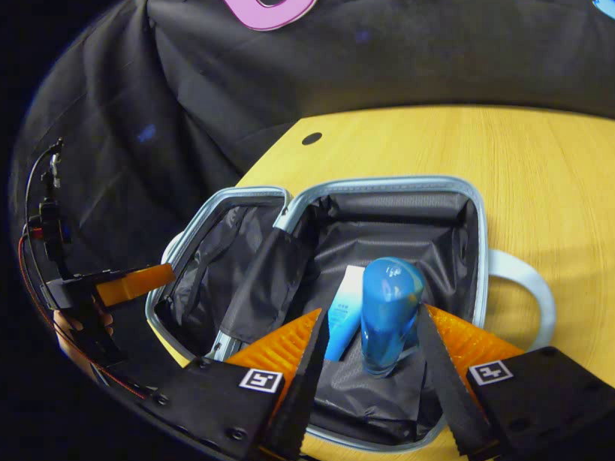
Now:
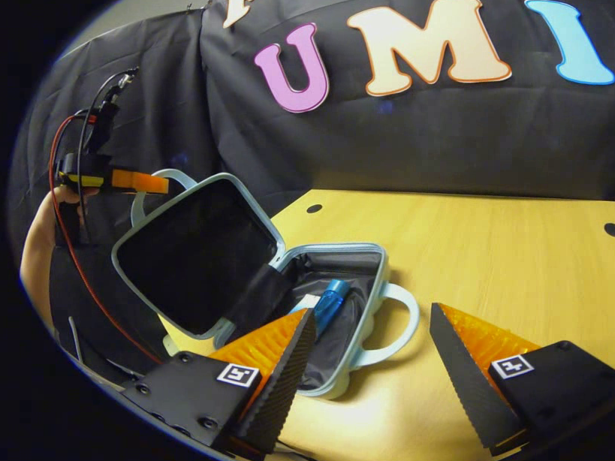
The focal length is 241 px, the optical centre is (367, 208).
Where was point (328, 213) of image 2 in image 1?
[332, 141]
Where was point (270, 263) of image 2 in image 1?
[276, 224]
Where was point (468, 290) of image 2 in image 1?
[567, 228]
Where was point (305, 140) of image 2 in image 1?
[286, 60]
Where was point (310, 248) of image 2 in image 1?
[332, 187]
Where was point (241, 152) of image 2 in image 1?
[206, 95]
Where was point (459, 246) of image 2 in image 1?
[532, 170]
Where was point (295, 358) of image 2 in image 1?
on the gripper
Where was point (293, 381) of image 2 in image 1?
on the gripper
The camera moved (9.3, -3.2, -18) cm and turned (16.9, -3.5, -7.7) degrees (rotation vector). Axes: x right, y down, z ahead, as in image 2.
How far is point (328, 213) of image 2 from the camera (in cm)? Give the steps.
Match in image 1: (332, 141)
Lens distortion: too large to triangulate
Depth by eye ≈ 75.8 cm
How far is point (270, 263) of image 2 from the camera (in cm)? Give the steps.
Match in image 1: (276, 224)
Lens distortion: too large to triangulate
Depth by eye ≈ 44.8 cm
